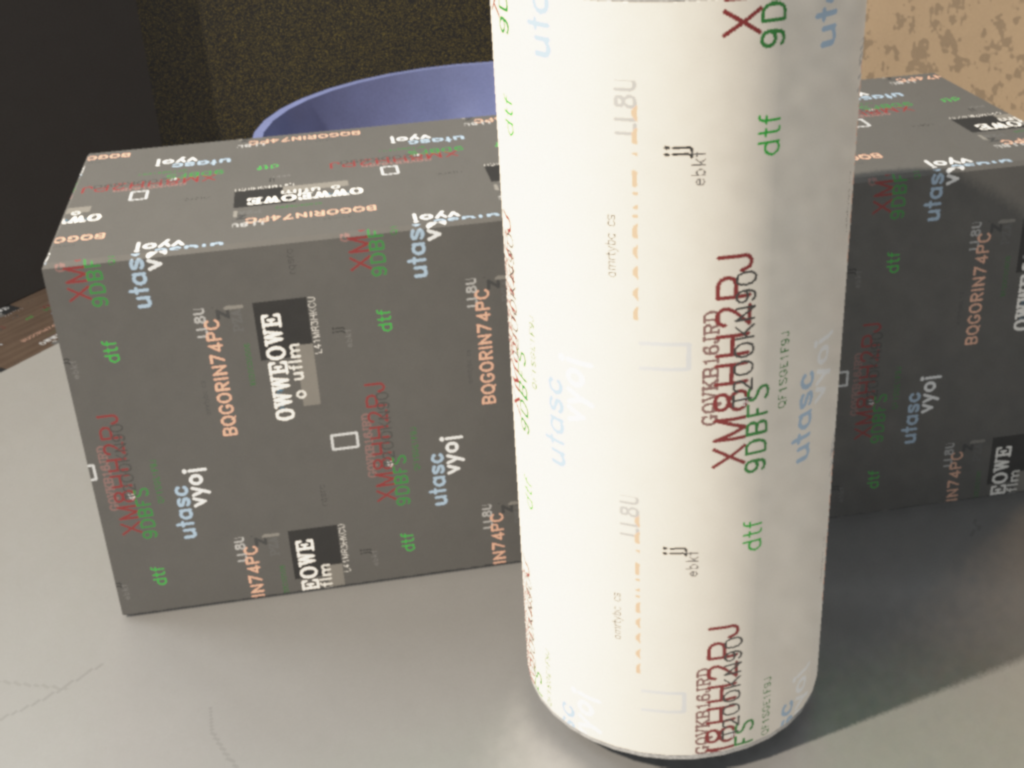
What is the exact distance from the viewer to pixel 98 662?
0.257m

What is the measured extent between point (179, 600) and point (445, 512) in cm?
5.8

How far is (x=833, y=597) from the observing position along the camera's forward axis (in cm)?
26.4

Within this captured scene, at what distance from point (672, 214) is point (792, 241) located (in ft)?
0.061

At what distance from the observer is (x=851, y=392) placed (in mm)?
274

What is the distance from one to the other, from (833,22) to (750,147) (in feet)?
0.063

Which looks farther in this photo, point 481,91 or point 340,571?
point 481,91

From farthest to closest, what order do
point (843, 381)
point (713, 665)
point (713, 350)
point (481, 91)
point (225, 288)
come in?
point (481, 91)
point (843, 381)
point (225, 288)
point (713, 665)
point (713, 350)

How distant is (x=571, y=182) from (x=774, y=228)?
28 mm

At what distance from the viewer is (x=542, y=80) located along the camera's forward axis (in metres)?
0.176

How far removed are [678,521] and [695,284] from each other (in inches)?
1.53

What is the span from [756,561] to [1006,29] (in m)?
0.204

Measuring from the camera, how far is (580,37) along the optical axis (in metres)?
0.169

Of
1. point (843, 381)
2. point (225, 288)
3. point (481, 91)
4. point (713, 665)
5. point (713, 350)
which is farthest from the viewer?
point (481, 91)

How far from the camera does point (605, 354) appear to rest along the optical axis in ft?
0.619

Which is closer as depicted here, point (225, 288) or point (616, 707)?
point (616, 707)

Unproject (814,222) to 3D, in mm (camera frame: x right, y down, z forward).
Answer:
(42, -23, 183)

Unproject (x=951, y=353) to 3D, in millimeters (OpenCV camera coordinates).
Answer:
(92, -6, 273)

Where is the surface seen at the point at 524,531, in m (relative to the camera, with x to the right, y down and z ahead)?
(0.002, 0.025, 0.223)

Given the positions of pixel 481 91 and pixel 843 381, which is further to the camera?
pixel 481 91

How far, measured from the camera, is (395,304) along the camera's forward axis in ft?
0.813

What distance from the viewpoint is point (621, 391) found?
0.190 m

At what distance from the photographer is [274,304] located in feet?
0.800
